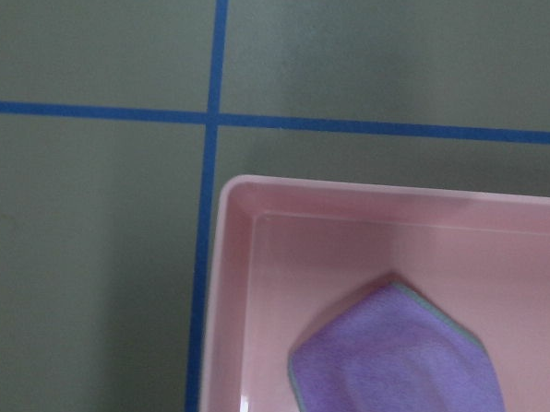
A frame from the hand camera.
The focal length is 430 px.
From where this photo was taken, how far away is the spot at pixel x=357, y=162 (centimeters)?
around 36.7 cm

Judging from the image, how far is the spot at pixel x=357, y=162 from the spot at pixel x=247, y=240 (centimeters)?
around 11.6 cm

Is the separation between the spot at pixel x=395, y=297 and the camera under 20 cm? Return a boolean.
false

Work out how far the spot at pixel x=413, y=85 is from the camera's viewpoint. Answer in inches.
around 14.7 in

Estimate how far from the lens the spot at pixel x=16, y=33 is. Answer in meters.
around 0.402 m

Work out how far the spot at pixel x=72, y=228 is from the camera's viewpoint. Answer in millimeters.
around 373 mm

